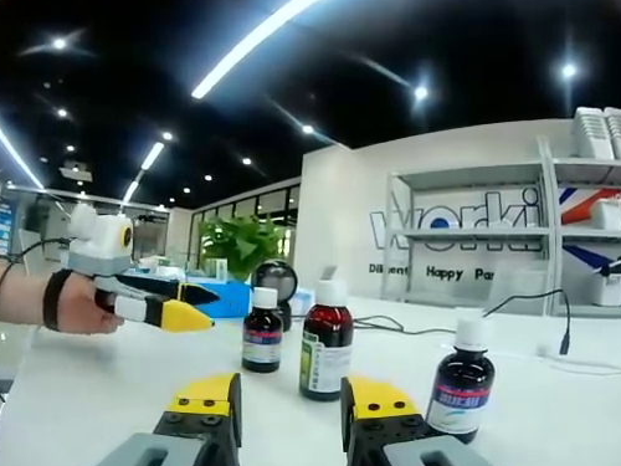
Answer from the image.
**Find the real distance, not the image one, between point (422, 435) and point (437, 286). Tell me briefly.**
Roughly 2.72 metres in a straight line.

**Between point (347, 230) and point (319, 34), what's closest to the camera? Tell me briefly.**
Point (319, 34).

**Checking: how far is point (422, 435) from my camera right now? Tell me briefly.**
Around 0.05 metres.

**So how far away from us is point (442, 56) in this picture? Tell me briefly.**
1.77 metres or so.

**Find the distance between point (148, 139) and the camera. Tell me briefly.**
Looks like 3.58 metres.

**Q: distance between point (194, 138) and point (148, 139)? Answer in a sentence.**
The distance is about 0.86 metres.

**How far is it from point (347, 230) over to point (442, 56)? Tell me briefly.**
2.32 metres or so.

